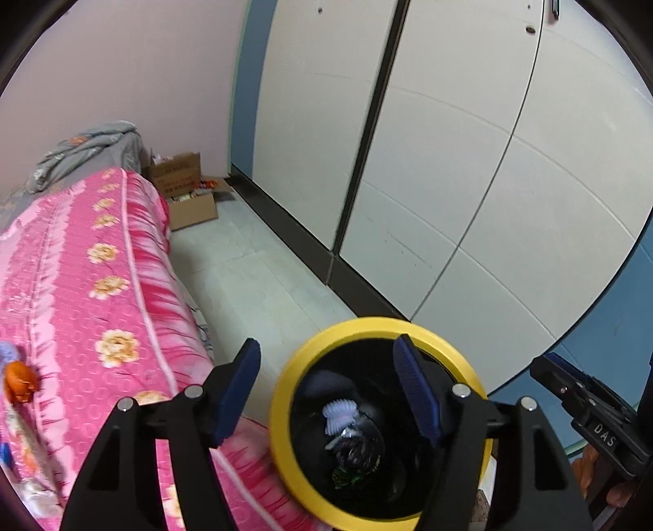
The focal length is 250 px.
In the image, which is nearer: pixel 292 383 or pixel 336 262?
pixel 292 383

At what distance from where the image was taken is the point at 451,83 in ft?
1.312

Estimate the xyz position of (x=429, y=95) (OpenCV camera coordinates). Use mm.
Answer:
(254, -449, 459)

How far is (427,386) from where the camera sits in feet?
0.250

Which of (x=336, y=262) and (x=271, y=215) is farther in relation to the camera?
(x=271, y=215)

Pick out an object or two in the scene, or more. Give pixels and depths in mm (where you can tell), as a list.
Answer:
- black plastic bag [359,451]: 364 mm
- yellow-rimmed black bin [294,360]: 256 mm
- cardboard box [188,196]: 1196 mm
- pink flowered bed [82,286]

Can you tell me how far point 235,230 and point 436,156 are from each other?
107.8cm

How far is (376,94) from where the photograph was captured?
56.5 centimetres

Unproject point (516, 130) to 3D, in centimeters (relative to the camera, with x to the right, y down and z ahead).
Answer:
(39.9, -31.0, 34.1)

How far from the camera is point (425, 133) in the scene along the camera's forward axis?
518mm

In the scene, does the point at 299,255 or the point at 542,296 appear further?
the point at 299,255

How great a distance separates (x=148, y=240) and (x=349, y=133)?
652mm

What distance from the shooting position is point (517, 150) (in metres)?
0.362

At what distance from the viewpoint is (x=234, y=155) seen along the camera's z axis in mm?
1426

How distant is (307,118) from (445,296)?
0.785 m

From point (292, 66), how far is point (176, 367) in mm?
1093

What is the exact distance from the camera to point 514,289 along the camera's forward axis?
472mm

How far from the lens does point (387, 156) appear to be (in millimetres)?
635
